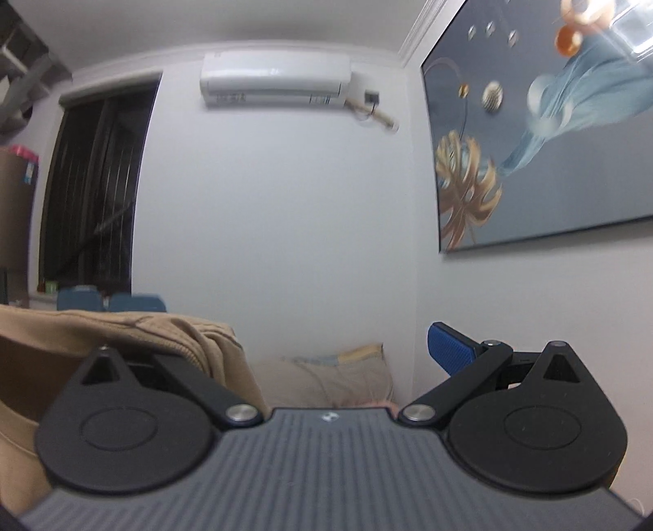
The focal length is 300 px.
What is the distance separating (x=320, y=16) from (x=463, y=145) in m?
1.105

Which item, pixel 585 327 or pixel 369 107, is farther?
pixel 369 107

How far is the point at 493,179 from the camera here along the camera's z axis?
88.2cm

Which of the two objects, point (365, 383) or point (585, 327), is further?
point (365, 383)

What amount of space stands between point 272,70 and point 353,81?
519 millimetres

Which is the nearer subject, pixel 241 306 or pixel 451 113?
pixel 451 113

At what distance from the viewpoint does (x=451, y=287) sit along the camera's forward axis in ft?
3.958

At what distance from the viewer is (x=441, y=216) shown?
1262mm

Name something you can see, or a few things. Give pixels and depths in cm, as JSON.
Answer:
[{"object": "large painting", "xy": [551, 135], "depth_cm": 60.0}, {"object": "pillow", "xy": [343, 368], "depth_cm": 133.2}]

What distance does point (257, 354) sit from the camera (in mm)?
1425

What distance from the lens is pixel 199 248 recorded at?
1437 mm

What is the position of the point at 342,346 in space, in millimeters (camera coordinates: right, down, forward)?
(50, 459, 1482)

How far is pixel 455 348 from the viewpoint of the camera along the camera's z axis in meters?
0.102

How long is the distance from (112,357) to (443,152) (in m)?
1.359

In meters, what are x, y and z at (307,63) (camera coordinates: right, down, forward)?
(-0.130, -1.005, 1.368)

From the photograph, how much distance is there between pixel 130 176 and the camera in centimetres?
149.2

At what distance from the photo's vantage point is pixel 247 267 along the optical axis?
146.1 cm

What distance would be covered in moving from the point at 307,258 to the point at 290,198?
0.316m
